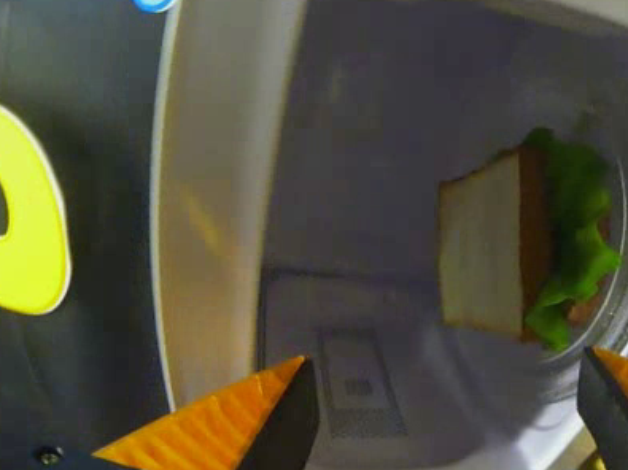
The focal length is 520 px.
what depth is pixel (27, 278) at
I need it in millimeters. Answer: Roughly 507 millimeters from the viewpoint.
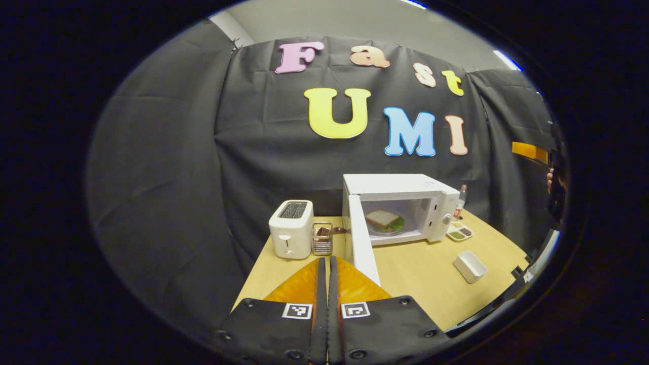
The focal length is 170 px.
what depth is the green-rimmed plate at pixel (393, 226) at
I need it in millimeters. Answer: Roughly 646 millimeters from the viewpoint.
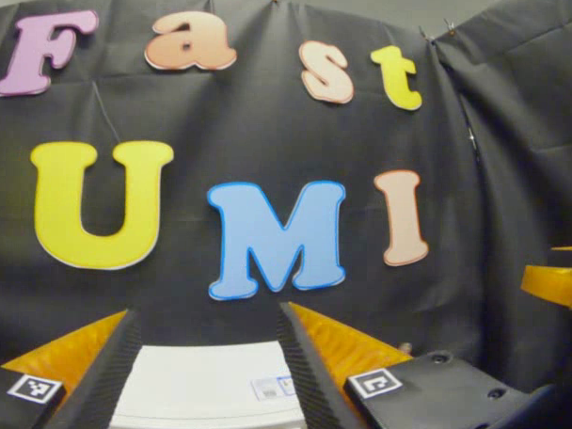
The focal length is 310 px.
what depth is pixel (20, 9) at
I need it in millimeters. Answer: Roughly 457 millimeters from the viewpoint.
